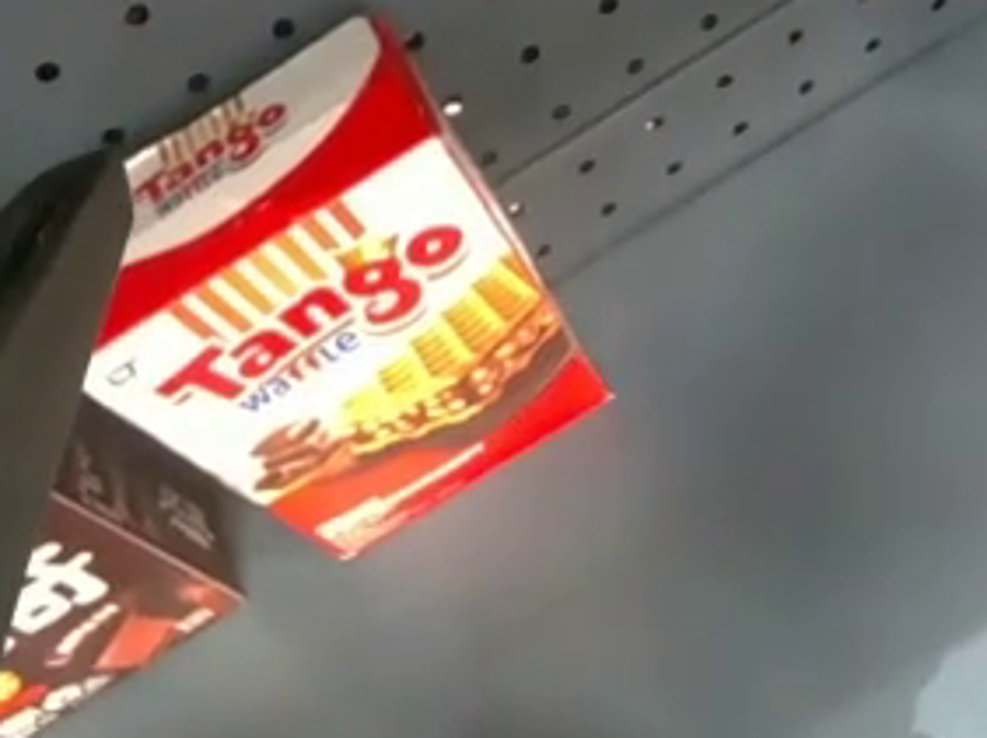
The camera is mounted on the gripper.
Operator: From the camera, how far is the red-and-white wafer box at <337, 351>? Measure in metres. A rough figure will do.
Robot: About 0.28 metres.
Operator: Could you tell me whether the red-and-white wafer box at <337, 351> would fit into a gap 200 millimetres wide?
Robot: Yes.
